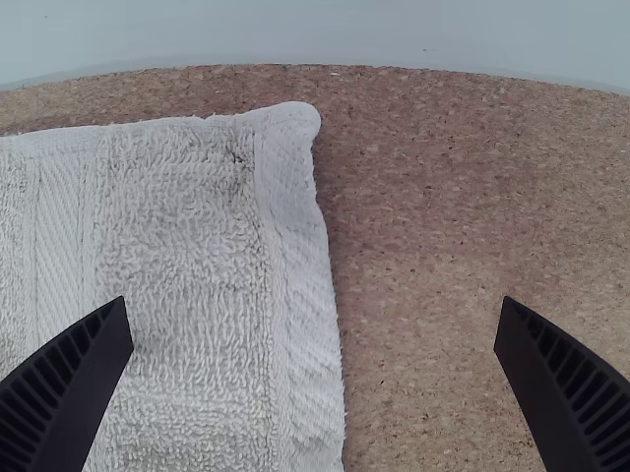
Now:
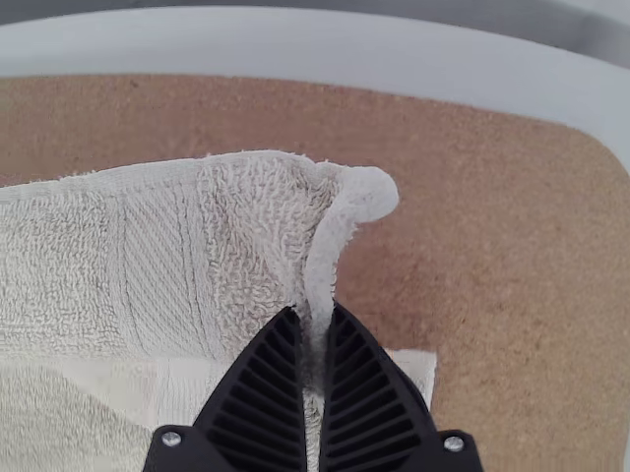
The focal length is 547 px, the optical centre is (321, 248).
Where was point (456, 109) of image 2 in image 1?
[440, 89]
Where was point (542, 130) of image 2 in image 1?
[587, 111]
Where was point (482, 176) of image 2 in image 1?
[497, 215]
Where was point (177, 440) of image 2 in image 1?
out of view
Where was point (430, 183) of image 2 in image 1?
[405, 243]
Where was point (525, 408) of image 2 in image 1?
out of view
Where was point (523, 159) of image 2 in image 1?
[561, 171]
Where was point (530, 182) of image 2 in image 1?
[575, 213]
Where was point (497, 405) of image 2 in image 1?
out of view
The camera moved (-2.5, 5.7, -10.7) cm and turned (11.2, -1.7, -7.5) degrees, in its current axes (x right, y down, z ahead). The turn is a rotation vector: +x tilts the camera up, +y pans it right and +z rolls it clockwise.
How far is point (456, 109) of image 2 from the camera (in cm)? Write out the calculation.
In image 1: (440, 89)
Lens distortion: too large to triangulate
Depth by eye ≈ 24.8 cm
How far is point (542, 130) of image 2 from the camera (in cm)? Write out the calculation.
In image 1: (587, 111)
Lens distortion: too large to triangulate
Depth by eye ≈ 24.5 cm
